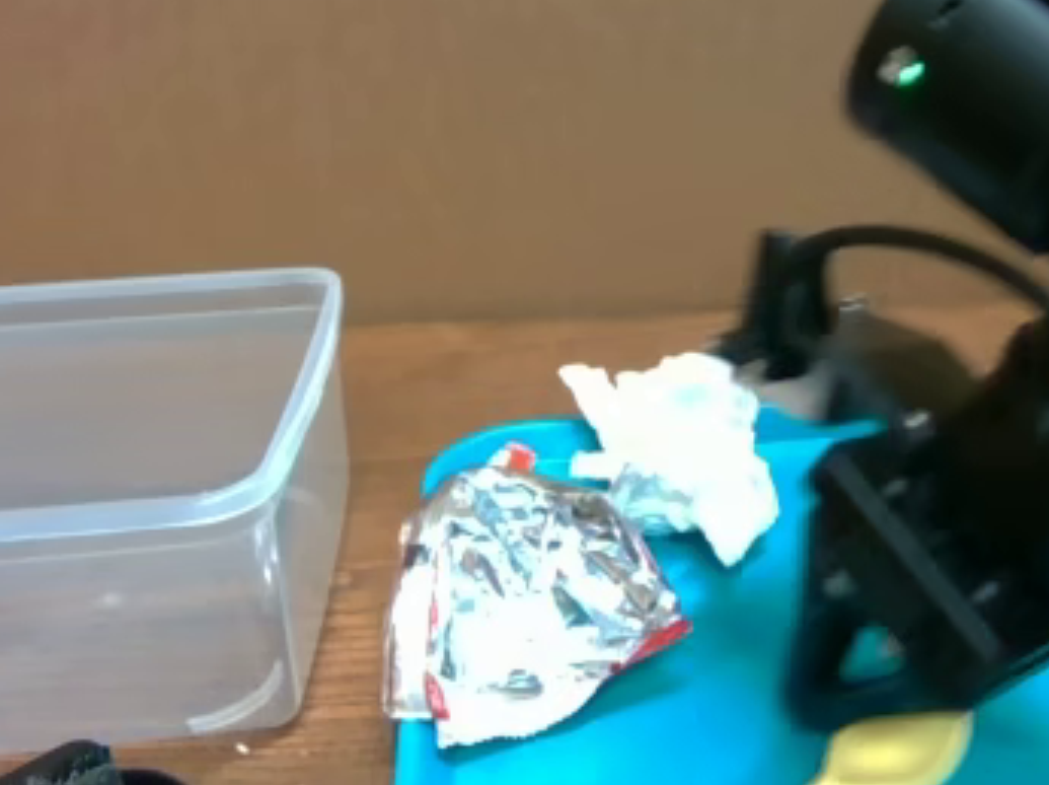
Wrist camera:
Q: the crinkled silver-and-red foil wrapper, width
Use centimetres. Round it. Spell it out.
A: Nine centimetres.
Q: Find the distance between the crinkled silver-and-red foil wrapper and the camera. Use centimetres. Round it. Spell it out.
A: Thirty-two centimetres.
